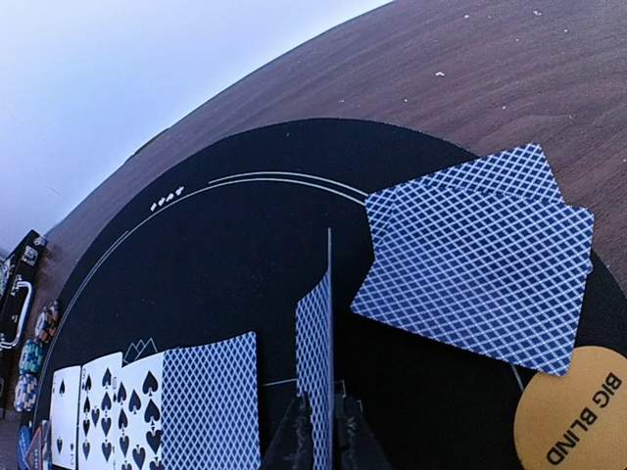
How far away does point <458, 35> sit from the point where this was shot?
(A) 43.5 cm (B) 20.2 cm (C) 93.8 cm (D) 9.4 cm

B

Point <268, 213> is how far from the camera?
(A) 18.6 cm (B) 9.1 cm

A

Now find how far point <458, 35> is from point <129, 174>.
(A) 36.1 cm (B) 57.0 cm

A

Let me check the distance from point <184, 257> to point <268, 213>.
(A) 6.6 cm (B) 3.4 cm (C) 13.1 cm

A

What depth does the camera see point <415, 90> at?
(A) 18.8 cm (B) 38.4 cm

A

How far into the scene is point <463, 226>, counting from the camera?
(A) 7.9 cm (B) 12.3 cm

B

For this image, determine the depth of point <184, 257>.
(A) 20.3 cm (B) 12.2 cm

A

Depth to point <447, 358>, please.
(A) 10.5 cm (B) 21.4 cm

A

